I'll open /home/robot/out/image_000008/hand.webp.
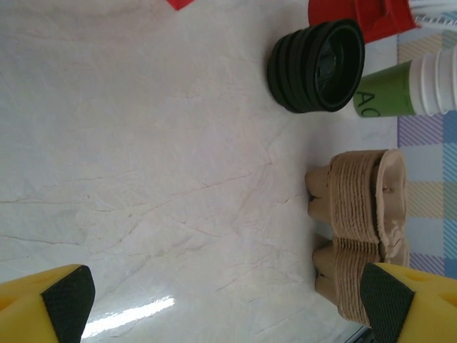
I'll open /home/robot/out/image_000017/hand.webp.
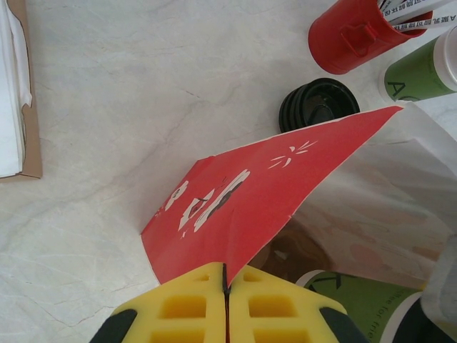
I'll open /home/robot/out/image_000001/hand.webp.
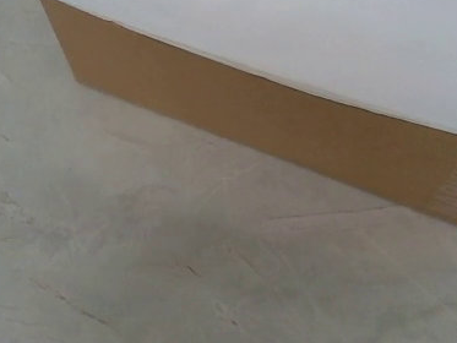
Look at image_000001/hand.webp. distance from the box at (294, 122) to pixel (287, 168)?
1.4 inches
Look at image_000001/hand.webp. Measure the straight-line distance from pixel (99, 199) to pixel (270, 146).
3.2 inches
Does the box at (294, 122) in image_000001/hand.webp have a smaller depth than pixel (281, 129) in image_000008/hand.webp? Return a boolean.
true
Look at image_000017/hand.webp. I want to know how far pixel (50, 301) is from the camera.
11.0 inches
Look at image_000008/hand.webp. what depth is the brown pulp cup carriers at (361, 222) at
11.9 inches
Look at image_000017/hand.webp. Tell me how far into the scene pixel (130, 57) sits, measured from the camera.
12.6 inches
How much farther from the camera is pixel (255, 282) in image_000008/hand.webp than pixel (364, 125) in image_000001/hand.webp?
5.0 inches
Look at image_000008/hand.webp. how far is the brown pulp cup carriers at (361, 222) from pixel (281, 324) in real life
6.0 inches
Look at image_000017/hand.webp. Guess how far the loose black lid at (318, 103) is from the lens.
13.7 inches
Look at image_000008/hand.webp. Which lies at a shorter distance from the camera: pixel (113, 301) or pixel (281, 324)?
pixel (113, 301)
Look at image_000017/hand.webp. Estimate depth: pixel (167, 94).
13.1 inches
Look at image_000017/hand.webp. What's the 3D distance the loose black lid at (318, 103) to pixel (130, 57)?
9.1 inches
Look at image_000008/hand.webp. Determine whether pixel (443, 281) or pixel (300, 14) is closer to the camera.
pixel (443, 281)
